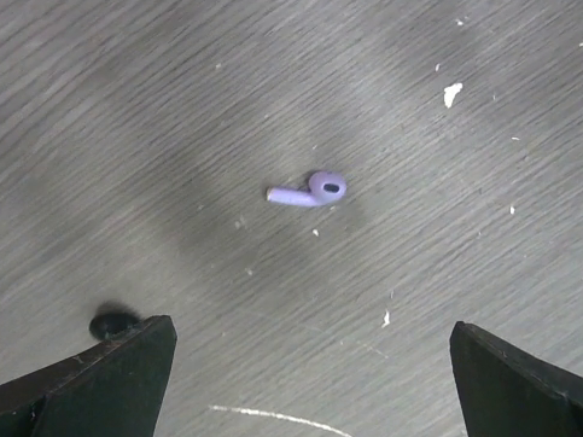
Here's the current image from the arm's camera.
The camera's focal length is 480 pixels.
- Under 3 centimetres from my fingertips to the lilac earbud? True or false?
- false
